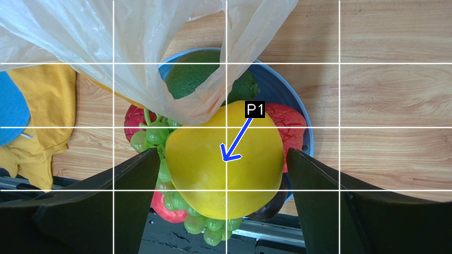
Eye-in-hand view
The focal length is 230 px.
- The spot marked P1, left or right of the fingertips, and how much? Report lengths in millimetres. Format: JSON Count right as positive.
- {"right_mm": 2}
